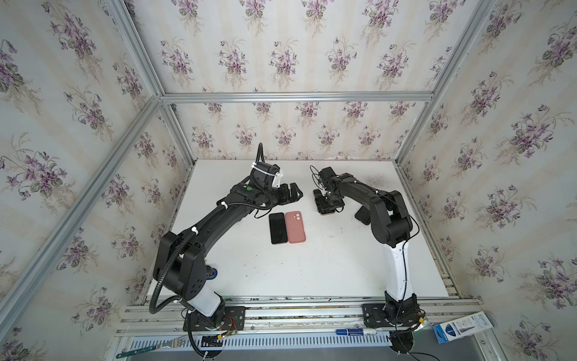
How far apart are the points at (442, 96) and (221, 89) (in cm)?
99.1
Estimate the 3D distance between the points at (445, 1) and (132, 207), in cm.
133.1
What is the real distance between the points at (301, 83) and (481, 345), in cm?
115.9
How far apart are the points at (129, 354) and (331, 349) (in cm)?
62.3
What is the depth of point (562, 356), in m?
0.55
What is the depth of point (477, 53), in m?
0.80
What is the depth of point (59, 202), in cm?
55.4
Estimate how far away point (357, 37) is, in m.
0.85
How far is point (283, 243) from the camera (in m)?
0.92
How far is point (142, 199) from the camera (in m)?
0.88
